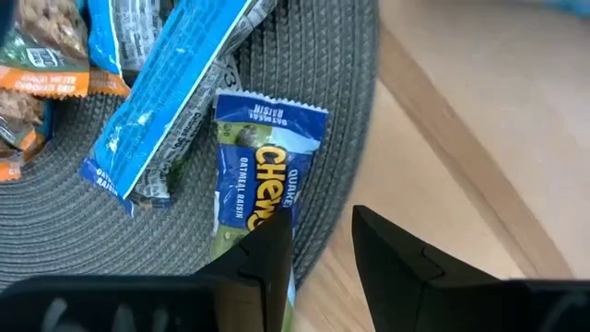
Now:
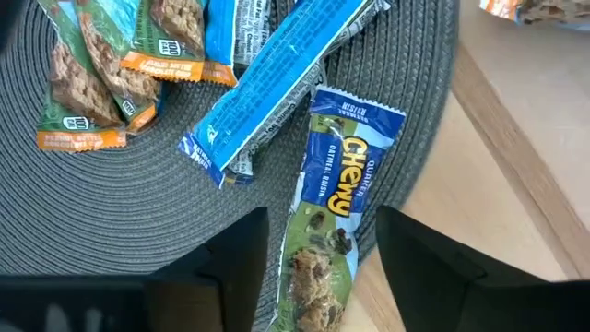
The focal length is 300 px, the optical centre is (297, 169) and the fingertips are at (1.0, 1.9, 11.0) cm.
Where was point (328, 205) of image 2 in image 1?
[248, 227]
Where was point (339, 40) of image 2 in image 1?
[239, 32]
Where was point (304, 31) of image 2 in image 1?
[193, 26]
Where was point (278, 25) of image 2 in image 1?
[166, 20]
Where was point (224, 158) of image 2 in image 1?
[127, 183]
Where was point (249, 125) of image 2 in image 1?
[147, 144]
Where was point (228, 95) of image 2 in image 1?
[120, 109]
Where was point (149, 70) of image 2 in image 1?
[25, 87]
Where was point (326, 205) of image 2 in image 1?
[246, 227]
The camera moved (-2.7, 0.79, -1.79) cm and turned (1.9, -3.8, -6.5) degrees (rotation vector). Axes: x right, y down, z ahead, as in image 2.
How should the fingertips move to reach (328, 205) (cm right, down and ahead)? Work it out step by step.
Match in image 1: (248, 227)
Lens distortion: small
Without the rotation = (248, 227) rotated by (-1.9, 3.8, 6.5) degrees = (261, 232)
Shift in x = 261 - 328 = -67 px
Pixels from centre = 261 - 297 = -36 px
Depth = (focal length × move right - pixels from centre × move ahead) / shift = (300 × (-2.7) - (-36) × (-1.79)) / (-67) = (-810 - 64.44) / (-67) = -874.44 / (-67) = 13.1 cm
Right of the camera = (x - centre x) × depth / focal length = (328 - 297) × 13.1 / 300 = 1.4 cm
Down from the camera = (y - centre y) × depth / focal length = (205 - 169) × 13.1 / 300 = 1.6 cm
Offset = (right, down, depth) - fingertips = (1.4, 1.6, 13.1) - (1.0, 1.9, 11.0) = (0.4, -0.3, 2.1) cm
Would the fingertips close on that exact spot? no
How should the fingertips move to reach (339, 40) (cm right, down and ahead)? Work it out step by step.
Match in image 1: (239, 32)
Lens distortion: small
Without the rotation = (239, 32) rotated by (-1.9, 3.8, 6.5) degrees = (275, 41)
Shift in x = 275 - 339 = -64 px
Pixels from centre = 275 - 297 = -22 px
Depth = (focal length × move right - pixels from centre × move ahead) / shift = (300 × (-2.7) - (-22) × (-1.79)) / (-64) = (-810 - 39.38) / (-64) = -849.38 / (-64) = 13.3 cm
Right of the camera = (x - centre x) × depth / focal length = (339 - 297) × 13.3 / 300 = 1.9 cm
Down from the camera = (y - centre y) × depth / focal length = (40 - 169) × 13.3 / 300 = -5.7 cm
Offset = (right, down, depth) - fingertips = (1.9, -5.7, 13.3) - (1.0, 1.9, 11.0) = (0.9, -7.6, 2.3) cm
Would the fingertips close on that exact spot? no
